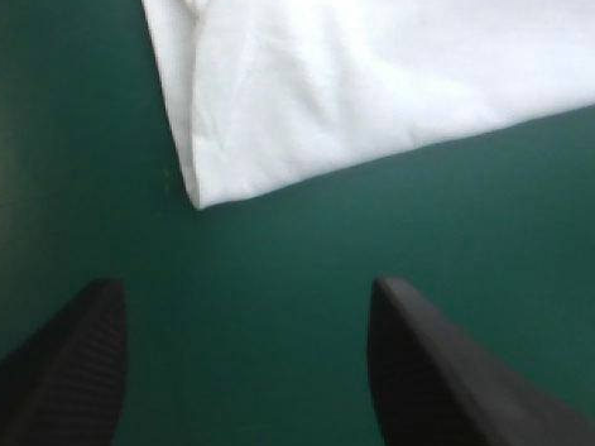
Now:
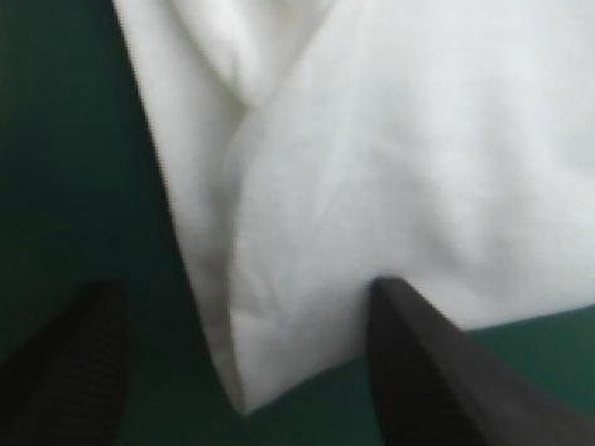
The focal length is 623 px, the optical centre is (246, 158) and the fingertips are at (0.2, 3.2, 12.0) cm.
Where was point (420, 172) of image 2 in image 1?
[294, 55]
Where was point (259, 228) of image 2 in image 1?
[205, 78]
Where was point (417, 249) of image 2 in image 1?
[299, 105]
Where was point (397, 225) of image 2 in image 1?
[285, 89]
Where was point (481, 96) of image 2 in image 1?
[323, 14]
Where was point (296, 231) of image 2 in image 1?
[227, 84]
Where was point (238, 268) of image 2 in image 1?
[195, 106]
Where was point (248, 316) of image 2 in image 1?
[201, 138]
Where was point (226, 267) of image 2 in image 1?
[189, 109]
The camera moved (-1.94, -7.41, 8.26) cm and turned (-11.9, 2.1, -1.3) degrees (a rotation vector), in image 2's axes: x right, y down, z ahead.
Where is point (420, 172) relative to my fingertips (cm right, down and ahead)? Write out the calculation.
In image 1: (294, 55)
Lens distortion: small
Corrected for the turn = (294, 55) rotated by (11.9, -2.1, 1.3) degrees = (277, -83)
Shift in y = -83 - 172 = -255 px
Pixels from centre = -83 - 158 = -241 px
Depth = (focal length * move down - pixels from centre * move ahead) / shift = (623 * (-7.41) - (-241) * 8.26) / (-255) = (-4616.43 - (-1990.66)) / (-255) = -2625.77 / (-255) = 10.3 cm
Right of the camera = (x - centre x) * depth / focal length = (420 - 246) * 10.3 / 623 = 2.9 cm
Down from the camera = (y - centre y) * depth / focal length = (172 - 158) * 10.3 / 623 = 0.2 cm
Offset = (right, down, depth) - fingertips = (2.9, 0.2, 10.3) - (0.2, 3.2, 12.0) = (2.7, -3.0, -1.7) cm
Between the fingers? no
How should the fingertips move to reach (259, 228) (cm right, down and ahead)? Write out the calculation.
In image 1: (205, 78)
Lens distortion: small
Corrected for the turn = (205, 78) rotated by (11.9, -2.1, 1.3) degrees = (183, -61)
Shift in y = -61 - 228 = -289 px
Pixels from centre = -61 - 158 = -219 px
Depth = (focal length * move down - pixels from centre * move ahead) / shift = (623 * (-7.41) - (-219) * 8.26) / (-289) = (-4616.43 - (-1808.94)) / (-289) = -2807.49 / (-289) = 9.7 cm
Right of the camera = (x - centre x) * depth / focal length = (259 - 246) * 9.7 / 623 = 0.2 cm
Down from the camera = (y - centre y) * depth / focal length = (228 - 158) * 9.7 / 623 = 1.1 cm
Offset = (right, down, depth) - fingertips = (0.2, 1.1, 9.7) - (0.2, 3.2, 12.0) = (0.0, -2.1, -2.3) cm
Between the fingers? no
